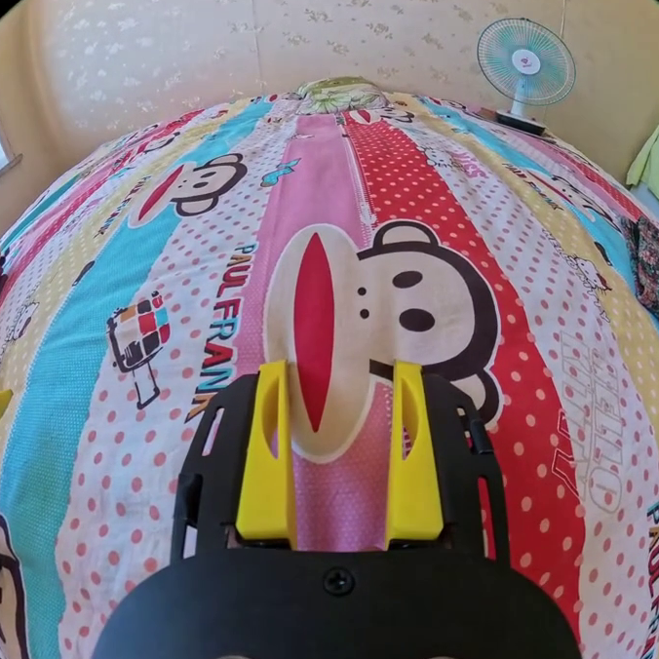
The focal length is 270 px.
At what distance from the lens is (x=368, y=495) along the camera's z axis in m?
0.120

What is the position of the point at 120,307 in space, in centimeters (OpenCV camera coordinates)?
(-20.0, -2.8, 22.0)

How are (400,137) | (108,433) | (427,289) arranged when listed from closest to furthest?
(108,433), (427,289), (400,137)

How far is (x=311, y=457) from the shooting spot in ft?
0.443

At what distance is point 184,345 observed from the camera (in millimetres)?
191

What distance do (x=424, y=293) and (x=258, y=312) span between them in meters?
0.129

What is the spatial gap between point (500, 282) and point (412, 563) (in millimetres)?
239

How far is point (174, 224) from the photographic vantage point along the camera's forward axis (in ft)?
1.011

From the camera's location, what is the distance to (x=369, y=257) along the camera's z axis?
0.237 m

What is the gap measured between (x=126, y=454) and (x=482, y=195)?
1.516ft

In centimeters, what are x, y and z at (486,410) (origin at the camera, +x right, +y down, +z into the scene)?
(9.7, 4.7, 14.5)

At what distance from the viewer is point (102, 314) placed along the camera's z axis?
0.216 metres

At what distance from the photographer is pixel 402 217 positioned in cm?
27.8

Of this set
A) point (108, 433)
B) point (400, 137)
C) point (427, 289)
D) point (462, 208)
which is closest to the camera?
point (108, 433)

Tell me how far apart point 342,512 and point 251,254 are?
227mm

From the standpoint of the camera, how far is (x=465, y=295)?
0.672ft

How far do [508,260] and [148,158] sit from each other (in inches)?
31.46

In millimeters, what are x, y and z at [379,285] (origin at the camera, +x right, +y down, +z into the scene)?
(39, -36, 215)

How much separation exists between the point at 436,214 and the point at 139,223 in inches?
15.00

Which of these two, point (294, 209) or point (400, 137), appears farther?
point (400, 137)

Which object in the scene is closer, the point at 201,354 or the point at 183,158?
the point at 201,354

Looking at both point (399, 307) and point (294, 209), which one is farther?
point (294, 209)

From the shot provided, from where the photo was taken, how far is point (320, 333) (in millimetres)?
189
